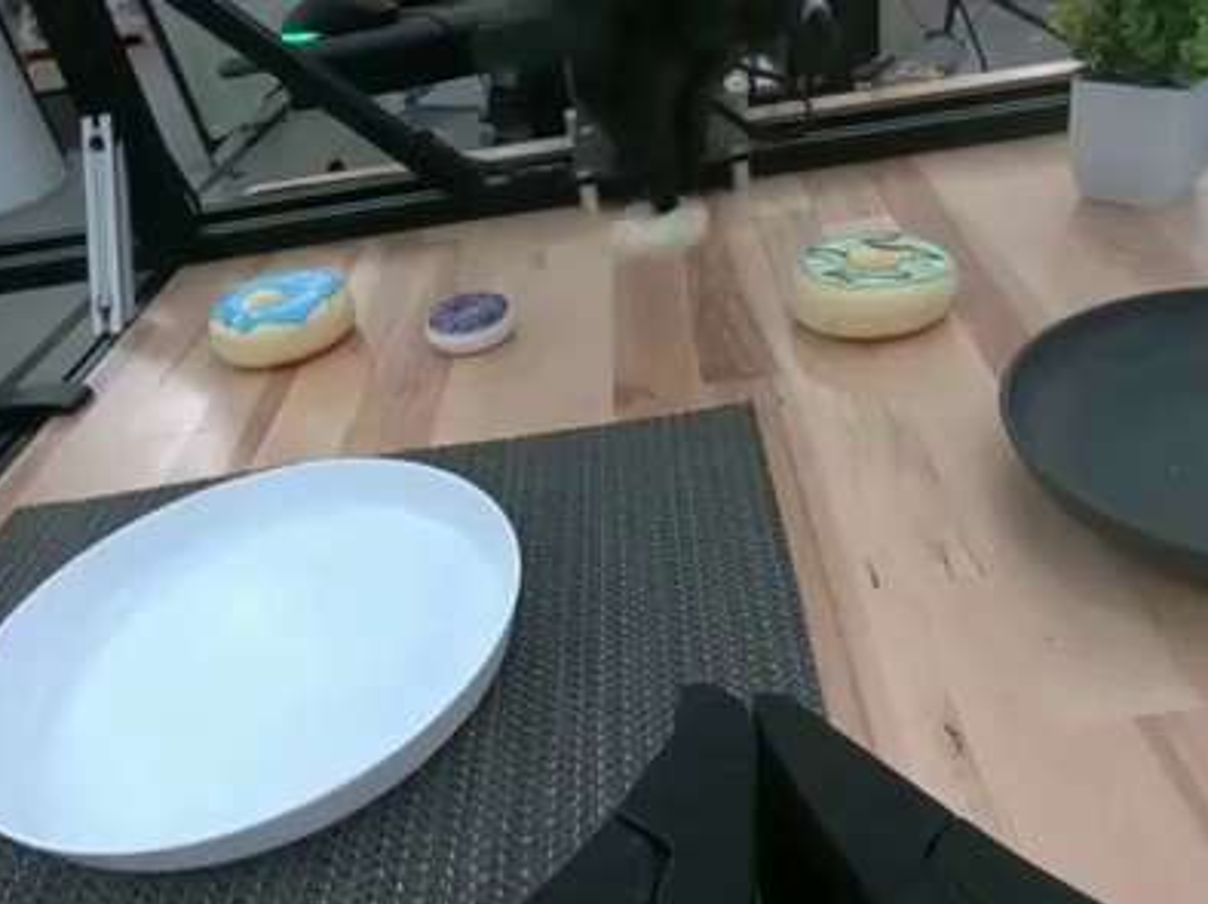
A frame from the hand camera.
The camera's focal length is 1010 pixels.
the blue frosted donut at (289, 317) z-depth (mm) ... 547
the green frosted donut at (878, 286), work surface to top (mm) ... 31
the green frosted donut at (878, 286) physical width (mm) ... 76
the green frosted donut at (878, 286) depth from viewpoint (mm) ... 473
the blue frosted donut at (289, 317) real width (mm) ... 78
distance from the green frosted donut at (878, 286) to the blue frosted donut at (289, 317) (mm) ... 314
